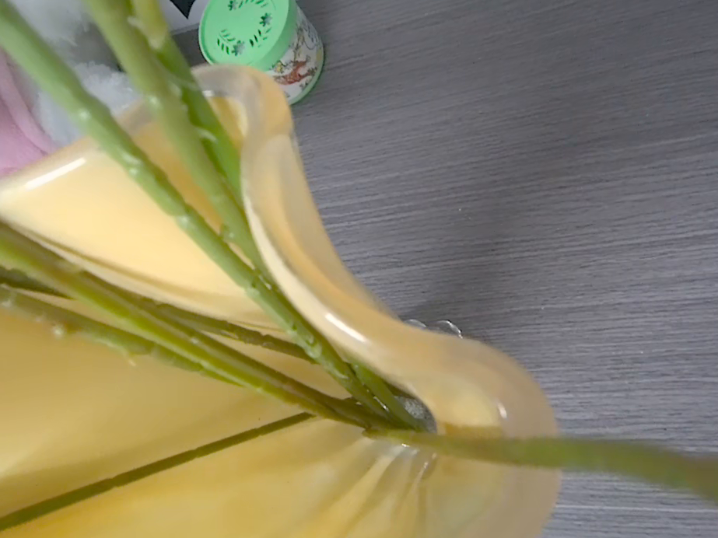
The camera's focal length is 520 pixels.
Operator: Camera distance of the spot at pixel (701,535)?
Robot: 228 mm.
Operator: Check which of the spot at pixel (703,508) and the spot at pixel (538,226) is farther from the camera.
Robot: The spot at pixel (538,226).
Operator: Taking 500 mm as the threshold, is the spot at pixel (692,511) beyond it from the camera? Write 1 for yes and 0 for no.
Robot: 0
